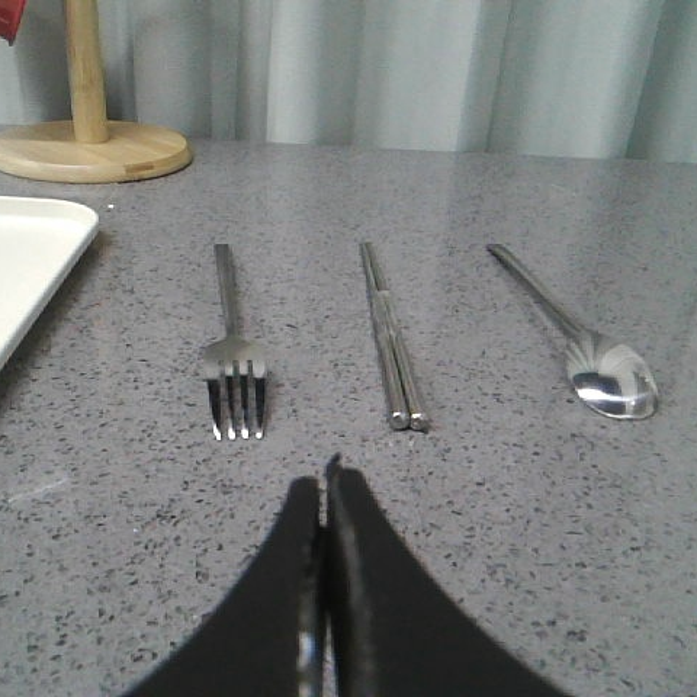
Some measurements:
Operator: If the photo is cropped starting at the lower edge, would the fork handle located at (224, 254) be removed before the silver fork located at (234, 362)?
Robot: No.
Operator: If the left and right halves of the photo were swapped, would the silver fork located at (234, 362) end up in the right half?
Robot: Yes.
